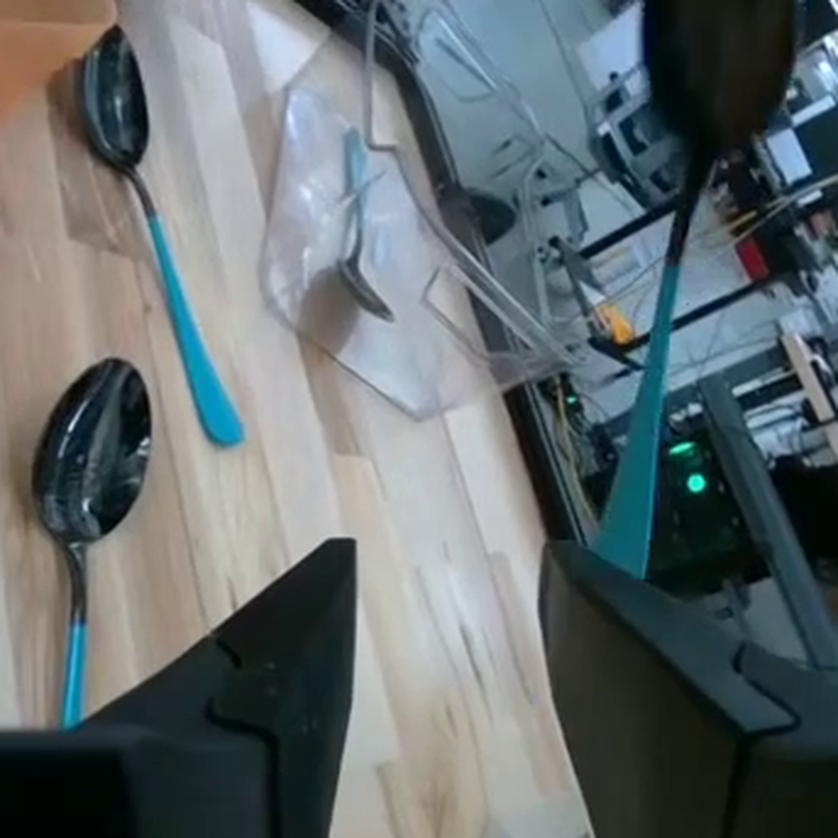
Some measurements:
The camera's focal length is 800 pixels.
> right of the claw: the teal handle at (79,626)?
no
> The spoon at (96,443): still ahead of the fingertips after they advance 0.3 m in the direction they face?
no
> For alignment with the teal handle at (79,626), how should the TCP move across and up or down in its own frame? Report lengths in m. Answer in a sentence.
To center the teal handle at (79,626) on the tool axis, the gripper moves 0.108 m left and 0.093 m down.
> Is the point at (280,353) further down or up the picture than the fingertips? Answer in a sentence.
The point at (280,353) is further up in the picture.
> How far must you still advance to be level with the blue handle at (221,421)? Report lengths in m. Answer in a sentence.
To be level with the blue handle at (221,421), the gripper must still advance 0.237 m.
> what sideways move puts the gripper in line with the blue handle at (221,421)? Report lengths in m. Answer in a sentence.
The horizontal offset in the image from the tool tip to the blue handle at (221,421) is 0.080 m left.
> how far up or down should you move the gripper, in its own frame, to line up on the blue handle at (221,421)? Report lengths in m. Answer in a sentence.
In the gripper frame, the vertical correction needed to align with the blue handle at (221,421) is 0.061 m down.
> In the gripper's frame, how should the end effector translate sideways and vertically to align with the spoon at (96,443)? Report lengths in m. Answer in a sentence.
In the gripper frame, pointing the fingers straight at the spoon at (96,443) calls for a shift of 0.106 m left and 0.041 m down.
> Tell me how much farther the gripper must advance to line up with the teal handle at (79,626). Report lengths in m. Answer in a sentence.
In the gripper's forward direction, the gap from the tips to the teal handle at (79,626) measures 0.124 m.
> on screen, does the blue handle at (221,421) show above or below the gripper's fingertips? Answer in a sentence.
The blue handle at (221,421) appears above the gripper's fingertips in the frame.
